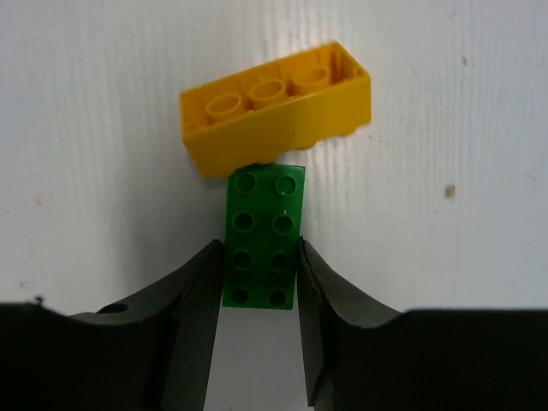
Estimate how far from the lens the dark green brick at (264, 224) is. Answer in inches. approximately 5.3 in
How far away from the viewer does the surface at (250, 279) sit in inches? approximately 5.5 in
camera to the long orange brick at (274, 106) distance pls
Answer in inches. approximately 4.2 in
How far back from the lens is the surface at (374, 187) in inches? approximately 5.8 in
Of the tabletop at (445, 283) and the surface at (253, 77), which is a longer way from the camera? the tabletop at (445, 283)
